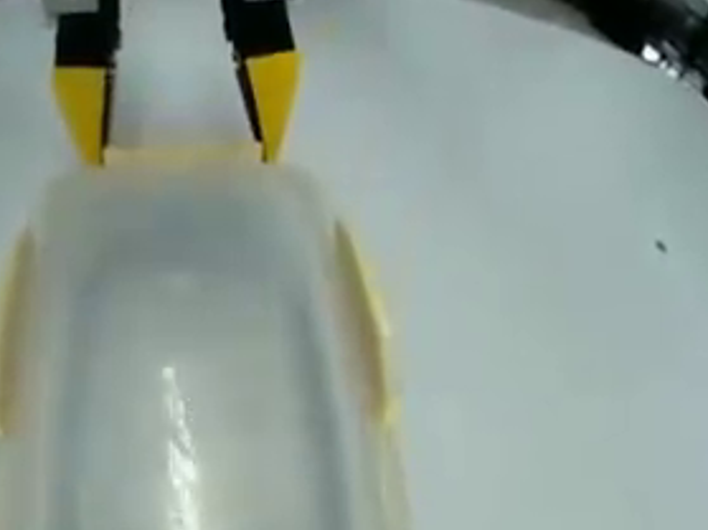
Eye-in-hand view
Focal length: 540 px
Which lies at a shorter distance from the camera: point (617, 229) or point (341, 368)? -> Pretty sure it's point (341, 368).
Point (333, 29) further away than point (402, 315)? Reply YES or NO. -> YES
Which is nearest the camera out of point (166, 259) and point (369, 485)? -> Point (369, 485).
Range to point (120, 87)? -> It's 36.5 centimetres away.
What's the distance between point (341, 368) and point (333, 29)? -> Close to 40.3 centimetres.
